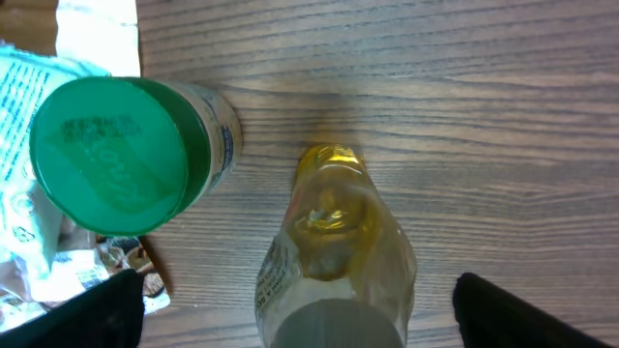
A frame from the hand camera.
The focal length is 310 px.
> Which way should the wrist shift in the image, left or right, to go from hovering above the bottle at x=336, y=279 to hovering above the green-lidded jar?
left
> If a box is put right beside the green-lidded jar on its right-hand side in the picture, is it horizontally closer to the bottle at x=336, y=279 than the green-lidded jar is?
yes
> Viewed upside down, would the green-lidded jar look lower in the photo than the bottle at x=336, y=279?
yes
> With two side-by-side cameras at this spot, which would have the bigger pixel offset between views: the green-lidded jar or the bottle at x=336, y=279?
the bottle
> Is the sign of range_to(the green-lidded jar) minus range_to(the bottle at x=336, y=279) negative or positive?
positive
